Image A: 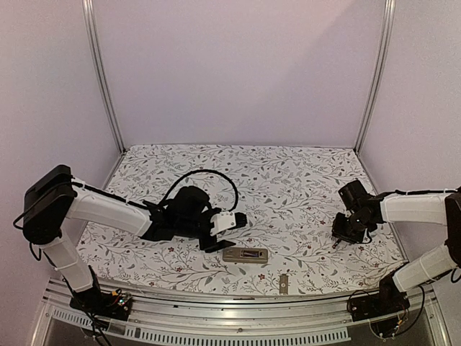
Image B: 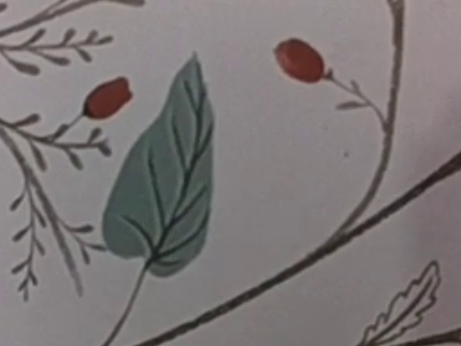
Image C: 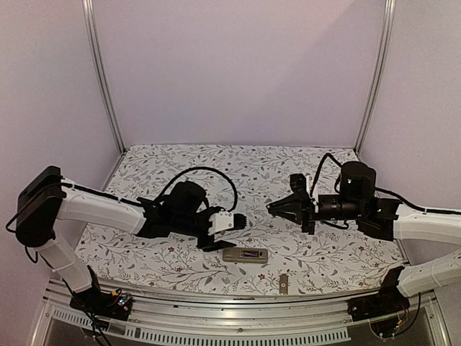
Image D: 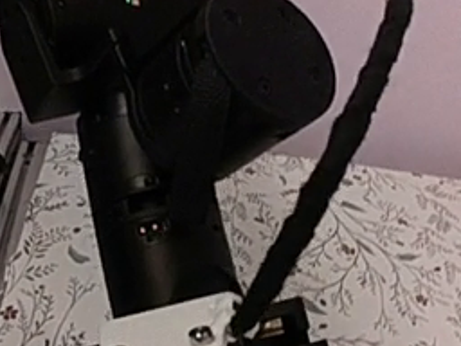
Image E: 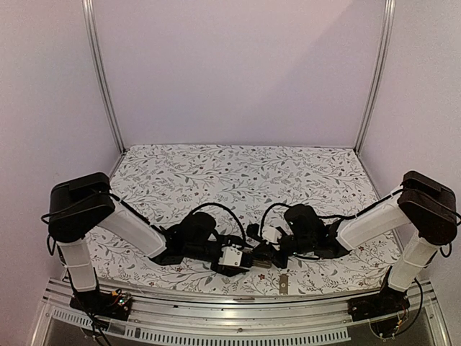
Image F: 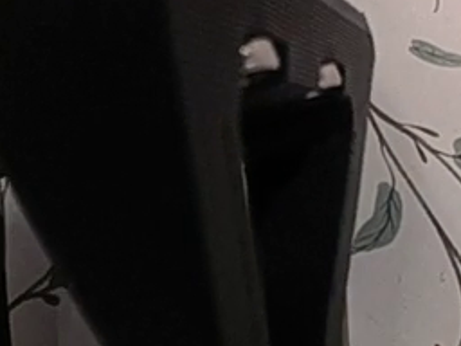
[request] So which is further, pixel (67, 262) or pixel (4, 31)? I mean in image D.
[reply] pixel (67, 262)
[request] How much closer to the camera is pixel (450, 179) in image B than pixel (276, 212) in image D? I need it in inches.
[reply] 21.8 in
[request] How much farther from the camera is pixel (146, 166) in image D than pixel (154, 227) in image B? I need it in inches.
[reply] 6.0 in
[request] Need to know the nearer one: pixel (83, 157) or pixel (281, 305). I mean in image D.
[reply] pixel (281, 305)
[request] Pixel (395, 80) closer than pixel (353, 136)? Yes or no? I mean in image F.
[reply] no
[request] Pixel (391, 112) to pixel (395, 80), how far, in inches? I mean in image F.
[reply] 0.6 in
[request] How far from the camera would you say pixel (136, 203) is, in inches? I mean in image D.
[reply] 9.6 in
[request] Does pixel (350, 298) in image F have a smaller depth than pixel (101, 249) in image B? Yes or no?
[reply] no
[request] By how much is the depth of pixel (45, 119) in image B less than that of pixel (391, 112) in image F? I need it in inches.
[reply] 3.2 in
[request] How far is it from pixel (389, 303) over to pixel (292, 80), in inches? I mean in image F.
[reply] 3.4 in
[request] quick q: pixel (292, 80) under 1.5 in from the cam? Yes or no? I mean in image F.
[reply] no
